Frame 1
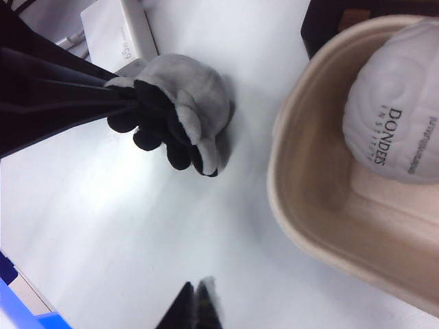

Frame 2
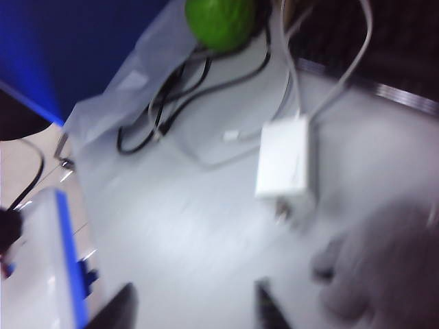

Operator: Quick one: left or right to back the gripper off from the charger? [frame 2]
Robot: left
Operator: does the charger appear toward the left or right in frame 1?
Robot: left
